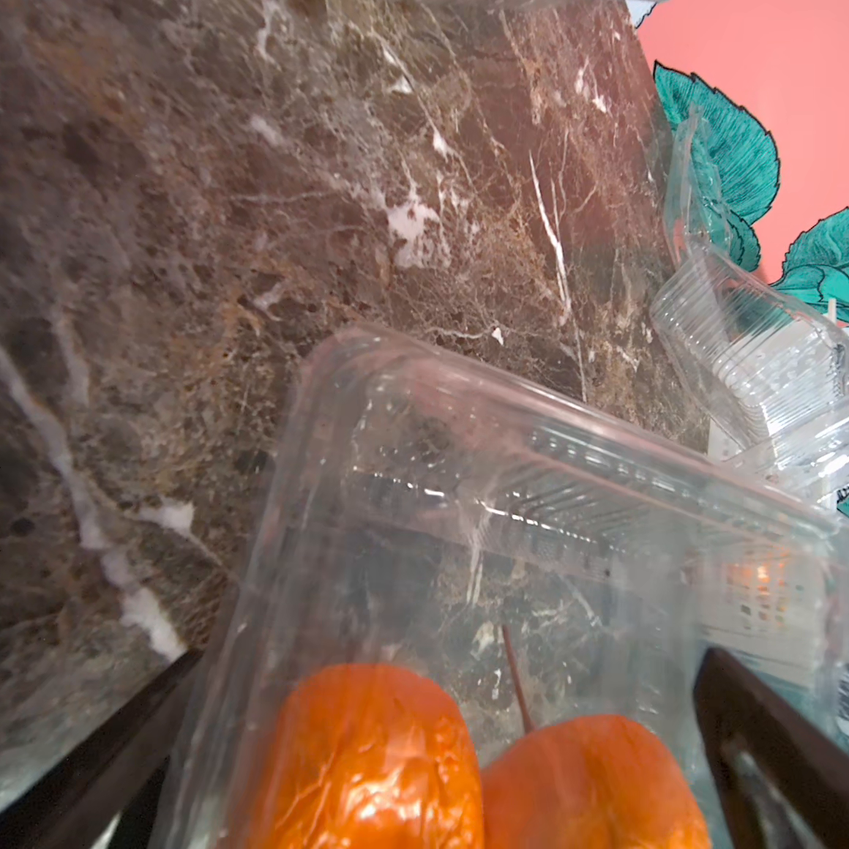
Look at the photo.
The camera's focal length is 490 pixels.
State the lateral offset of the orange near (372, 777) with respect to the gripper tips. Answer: 1.3 centimeters left
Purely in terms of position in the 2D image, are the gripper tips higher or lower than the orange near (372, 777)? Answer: higher
